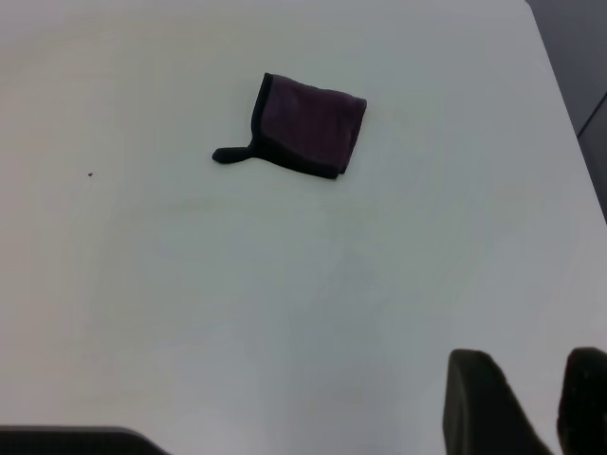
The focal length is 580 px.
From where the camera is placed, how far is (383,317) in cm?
52.4

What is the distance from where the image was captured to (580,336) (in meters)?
0.53

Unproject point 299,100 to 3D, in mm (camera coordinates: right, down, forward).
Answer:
(1, -141, 613)

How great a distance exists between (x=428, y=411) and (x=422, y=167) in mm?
256

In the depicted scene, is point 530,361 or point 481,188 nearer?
point 530,361

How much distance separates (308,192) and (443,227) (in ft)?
0.46

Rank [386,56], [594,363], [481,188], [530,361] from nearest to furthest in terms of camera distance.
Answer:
1. [594,363]
2. [530,361]
3. [481,188]
4. [386,56]

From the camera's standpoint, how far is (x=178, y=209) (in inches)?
22.37

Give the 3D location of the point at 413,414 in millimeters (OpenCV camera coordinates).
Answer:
(95, 151, 481)

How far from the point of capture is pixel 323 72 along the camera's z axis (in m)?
0.68

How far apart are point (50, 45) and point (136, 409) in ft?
1.43

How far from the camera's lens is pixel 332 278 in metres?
0.54

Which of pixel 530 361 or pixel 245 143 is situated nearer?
pixel 530 361

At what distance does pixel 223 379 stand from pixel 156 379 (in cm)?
5.5

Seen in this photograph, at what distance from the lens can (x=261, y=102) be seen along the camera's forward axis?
24.03 inches

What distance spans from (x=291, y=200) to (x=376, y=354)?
0.18 meters

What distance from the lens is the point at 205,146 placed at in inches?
23.98

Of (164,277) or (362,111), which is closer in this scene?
(164,277)

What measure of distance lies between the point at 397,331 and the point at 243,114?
0.29 meters

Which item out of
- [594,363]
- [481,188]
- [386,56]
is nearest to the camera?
[594,363]

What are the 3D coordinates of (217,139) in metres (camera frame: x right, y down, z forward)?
(-0.086, -0.099, 0.615)

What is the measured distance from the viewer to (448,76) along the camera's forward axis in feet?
2.25

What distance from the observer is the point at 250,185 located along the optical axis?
1.931ft
